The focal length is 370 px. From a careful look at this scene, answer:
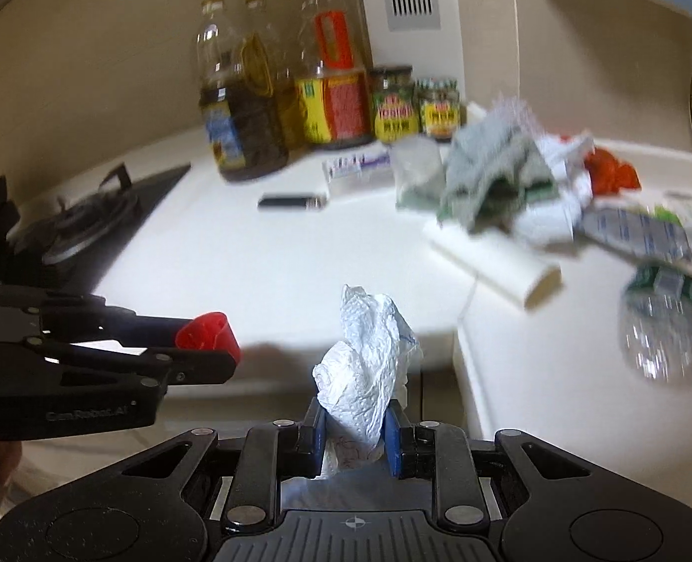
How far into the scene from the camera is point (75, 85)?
614 mm

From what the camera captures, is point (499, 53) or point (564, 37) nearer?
point (564, 37)

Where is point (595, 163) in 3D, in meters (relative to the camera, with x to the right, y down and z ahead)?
(0.253, -0.128, 0.306)

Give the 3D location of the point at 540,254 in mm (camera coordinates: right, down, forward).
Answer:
(165, -26, 286)

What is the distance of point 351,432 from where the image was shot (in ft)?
0.392

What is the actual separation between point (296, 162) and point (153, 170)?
38.2 cm

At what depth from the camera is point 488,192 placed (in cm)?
26.0

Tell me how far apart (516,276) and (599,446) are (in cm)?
12.2

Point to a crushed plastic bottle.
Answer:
(672, 323)

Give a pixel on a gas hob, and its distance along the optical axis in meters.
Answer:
(82,228), 0.493 meters

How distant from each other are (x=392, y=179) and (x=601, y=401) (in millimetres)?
318

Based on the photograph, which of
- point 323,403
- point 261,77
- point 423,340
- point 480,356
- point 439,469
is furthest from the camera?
point 261,77

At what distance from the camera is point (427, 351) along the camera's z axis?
25.0 centimetres

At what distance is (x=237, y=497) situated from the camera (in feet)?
0.189

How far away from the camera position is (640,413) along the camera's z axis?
0.155 meters

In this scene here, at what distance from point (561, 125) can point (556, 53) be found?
8.8cm

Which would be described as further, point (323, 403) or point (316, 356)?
point (316, 356)

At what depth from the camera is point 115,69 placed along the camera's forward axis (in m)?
0.608

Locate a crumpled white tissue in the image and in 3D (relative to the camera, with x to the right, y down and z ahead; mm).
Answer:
(368, 353), at (8, 27, 135)

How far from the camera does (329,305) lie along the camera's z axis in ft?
0.894
